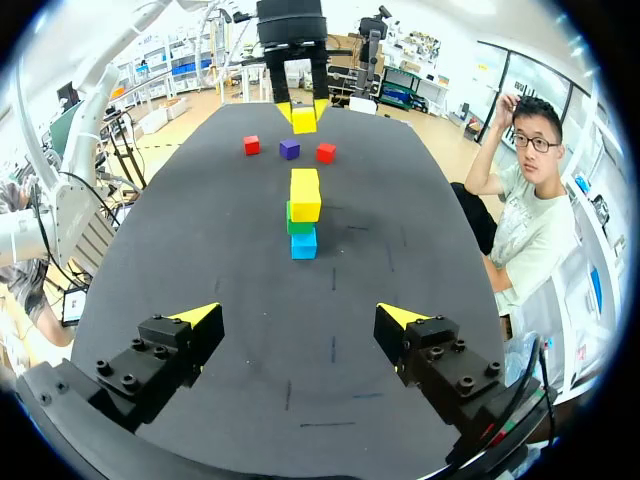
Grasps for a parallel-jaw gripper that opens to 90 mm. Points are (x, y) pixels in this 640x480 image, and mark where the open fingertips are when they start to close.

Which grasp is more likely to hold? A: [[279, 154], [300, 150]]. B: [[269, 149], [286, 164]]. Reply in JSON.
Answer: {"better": "A", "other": "misses"}

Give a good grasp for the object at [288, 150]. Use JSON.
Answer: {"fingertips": [[271, 154], [305, 148]]}

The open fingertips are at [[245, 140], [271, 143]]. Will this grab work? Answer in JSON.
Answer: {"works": false, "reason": "slips"}

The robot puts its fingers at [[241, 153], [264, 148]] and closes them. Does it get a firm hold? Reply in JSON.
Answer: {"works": true}

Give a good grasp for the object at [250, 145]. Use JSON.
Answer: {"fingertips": [[240, 150], [263, 146]]}

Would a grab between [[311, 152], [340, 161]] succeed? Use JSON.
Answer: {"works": true}

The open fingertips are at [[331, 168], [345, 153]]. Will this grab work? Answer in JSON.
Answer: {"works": false, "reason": "slips"}

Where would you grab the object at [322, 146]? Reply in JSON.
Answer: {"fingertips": [[314, 152], [338, 159]]}

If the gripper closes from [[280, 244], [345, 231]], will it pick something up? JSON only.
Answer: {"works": false, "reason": "misses"}

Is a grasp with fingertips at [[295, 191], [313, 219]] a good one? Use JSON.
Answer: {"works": false, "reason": "too_narrow"}

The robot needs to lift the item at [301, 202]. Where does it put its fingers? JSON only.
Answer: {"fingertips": [[282, 204], [325, 204]]}

